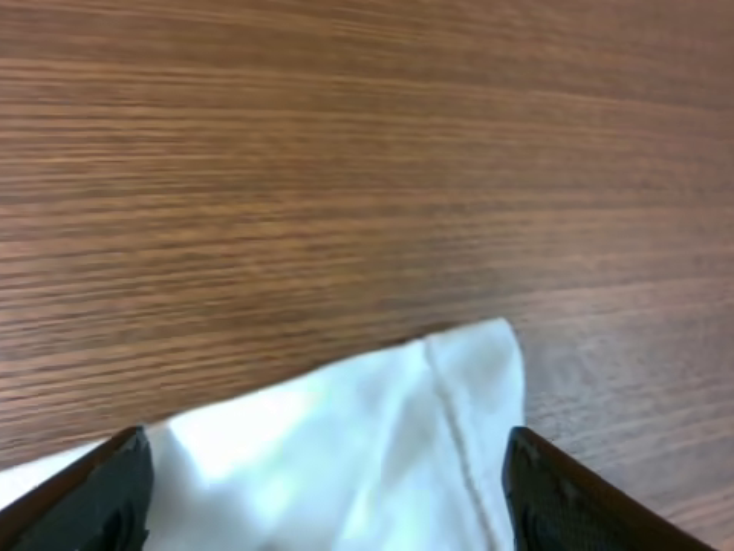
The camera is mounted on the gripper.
Input: Can you tell how far the surface at column 132, row 257 is from the camera in m?
Output: around 0.11 m
Input: Can you tell how far the surface at column 68, row 317 is from the camera in m?
Output: around 0.10 m
Input: Can you tell how far the surface at column 520, row 144 is from the camera in m?
Output: around 0.17 m
